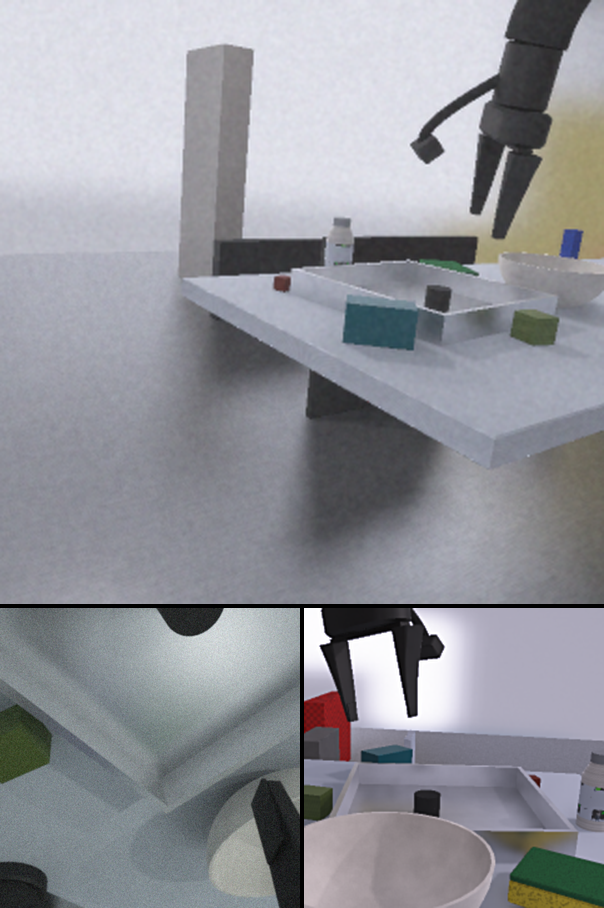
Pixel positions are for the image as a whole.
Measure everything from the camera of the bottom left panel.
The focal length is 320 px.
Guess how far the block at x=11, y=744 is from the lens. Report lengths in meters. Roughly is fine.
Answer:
About 0.21 meters.
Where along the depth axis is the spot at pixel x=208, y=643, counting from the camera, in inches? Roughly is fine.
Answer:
About 9 inches.
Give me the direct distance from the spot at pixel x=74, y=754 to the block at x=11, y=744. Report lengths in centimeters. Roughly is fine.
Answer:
About 7 centimeters.
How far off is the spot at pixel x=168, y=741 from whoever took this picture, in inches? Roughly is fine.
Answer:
About 11 inches.
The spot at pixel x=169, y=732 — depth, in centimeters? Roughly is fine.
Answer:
About 27 centimeters.
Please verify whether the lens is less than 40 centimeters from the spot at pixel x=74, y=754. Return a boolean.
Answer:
True
